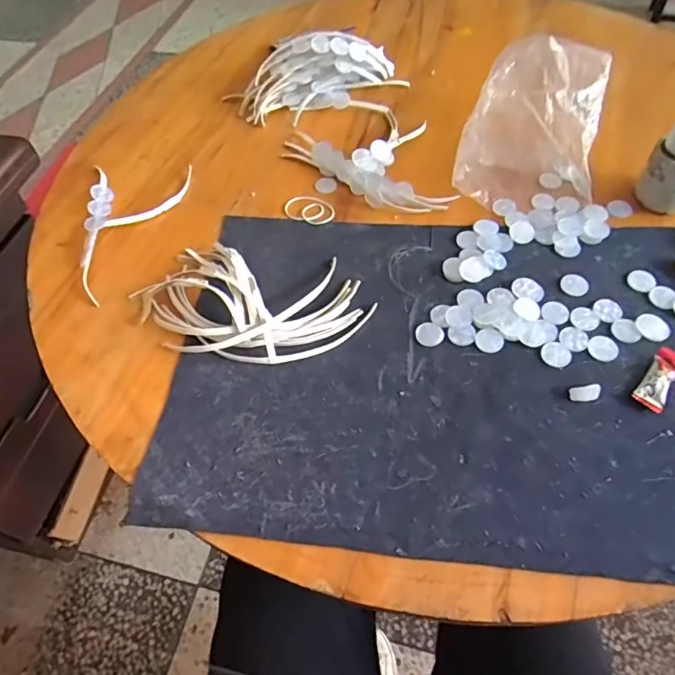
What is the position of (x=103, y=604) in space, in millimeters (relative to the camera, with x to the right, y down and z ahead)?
(-462, 528, 1006)

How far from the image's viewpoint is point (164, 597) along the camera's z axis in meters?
1.006

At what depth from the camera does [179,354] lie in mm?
482

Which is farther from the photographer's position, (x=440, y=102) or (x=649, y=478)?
(x=440, y=102)

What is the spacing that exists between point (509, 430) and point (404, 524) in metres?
0.119

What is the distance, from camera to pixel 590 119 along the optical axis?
1.879 ft

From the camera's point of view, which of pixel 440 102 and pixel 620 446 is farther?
pixel 440 102

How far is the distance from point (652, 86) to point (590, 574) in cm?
58.2

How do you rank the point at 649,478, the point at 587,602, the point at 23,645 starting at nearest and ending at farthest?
the point at 587,602 < the point at 649,478 < the point at 23,645

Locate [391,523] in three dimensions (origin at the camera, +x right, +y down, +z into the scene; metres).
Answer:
(0.041, 0.143, 0.390)

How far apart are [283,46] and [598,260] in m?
0.481

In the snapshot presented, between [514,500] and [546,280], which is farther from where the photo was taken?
[546,280]

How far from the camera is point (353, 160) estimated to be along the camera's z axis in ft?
1.956

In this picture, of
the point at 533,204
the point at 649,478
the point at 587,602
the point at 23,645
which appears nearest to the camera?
the point at 587,602

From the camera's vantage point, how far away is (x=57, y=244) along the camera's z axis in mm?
568

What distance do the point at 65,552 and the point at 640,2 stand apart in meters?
2.645

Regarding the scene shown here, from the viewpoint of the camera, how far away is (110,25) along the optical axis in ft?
7.728

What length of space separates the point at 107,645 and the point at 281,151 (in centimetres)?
95.5

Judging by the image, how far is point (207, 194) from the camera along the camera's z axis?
1.988ft

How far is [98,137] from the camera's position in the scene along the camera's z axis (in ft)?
2.230

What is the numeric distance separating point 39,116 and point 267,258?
6.293 feet

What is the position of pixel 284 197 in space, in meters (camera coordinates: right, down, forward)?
(-0.062, -0.164, 0.597)

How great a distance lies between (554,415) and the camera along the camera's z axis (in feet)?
1.408
